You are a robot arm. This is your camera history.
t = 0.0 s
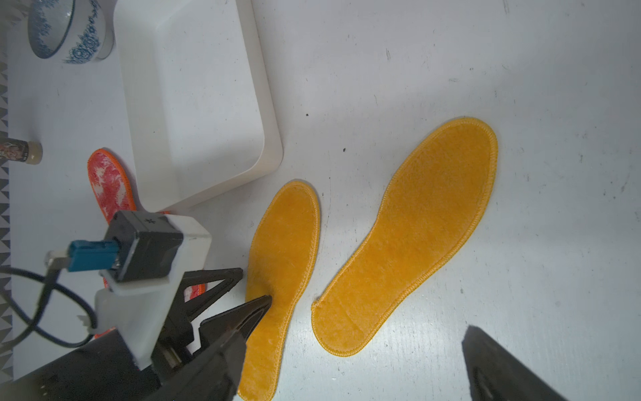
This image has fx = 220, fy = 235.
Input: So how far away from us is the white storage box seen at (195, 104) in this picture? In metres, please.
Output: 0.293 m.
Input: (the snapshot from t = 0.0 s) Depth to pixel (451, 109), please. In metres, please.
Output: 0.197 m.
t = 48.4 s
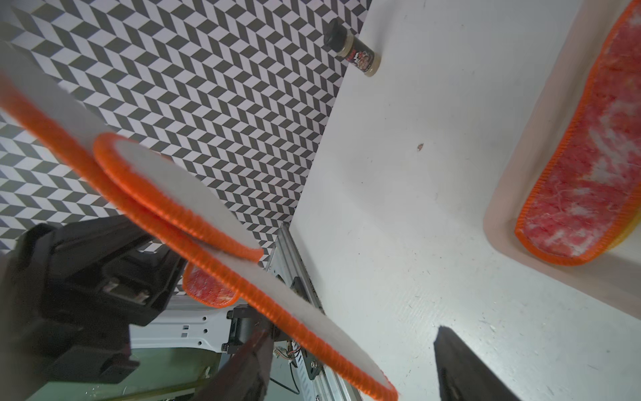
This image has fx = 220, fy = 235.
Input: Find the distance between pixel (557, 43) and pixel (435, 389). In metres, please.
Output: 0.336 m.
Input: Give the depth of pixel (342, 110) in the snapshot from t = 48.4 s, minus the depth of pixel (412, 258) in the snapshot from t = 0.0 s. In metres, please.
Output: 0.293 m.
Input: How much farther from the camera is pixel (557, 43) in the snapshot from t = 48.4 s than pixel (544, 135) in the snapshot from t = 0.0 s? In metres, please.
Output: 0.030 m.
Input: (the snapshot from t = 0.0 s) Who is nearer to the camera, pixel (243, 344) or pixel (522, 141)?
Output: Pixel (243, 344).
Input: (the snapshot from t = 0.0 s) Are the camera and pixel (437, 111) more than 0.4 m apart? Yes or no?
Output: No.
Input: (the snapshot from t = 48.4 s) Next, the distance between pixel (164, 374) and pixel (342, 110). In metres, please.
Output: 0.499 m.
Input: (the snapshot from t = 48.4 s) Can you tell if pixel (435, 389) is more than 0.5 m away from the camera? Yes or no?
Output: No.
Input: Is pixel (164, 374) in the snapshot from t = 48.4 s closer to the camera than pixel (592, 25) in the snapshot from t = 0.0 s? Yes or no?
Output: Yes.
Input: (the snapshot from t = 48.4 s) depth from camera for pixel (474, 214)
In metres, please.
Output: 0.235 m.
